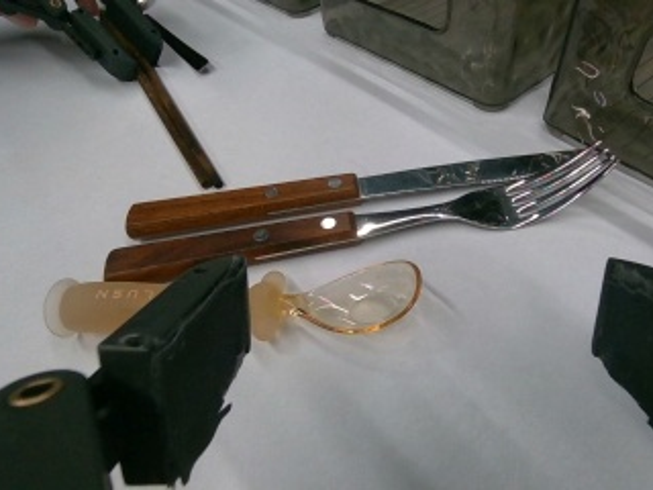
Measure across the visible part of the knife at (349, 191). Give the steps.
Real span: about 18.6 cm
Edge pixels: (128, 223), (566, 161)
Span in the image = sqrt((566 - 128)^2 + (223 - 161)^2) = 442 px
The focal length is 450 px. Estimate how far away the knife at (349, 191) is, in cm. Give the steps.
Distance = focal length * real span / span in the image = 450 * 18.6 / 442 = 18.9 cm
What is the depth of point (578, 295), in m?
0.153
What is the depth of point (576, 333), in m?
0.144
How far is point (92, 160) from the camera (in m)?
0.229
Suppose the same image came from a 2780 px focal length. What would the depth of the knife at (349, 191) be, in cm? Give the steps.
Distance = focal length * real span / span in the image = 2780 * 18.6 / 442 = 117.0 cm
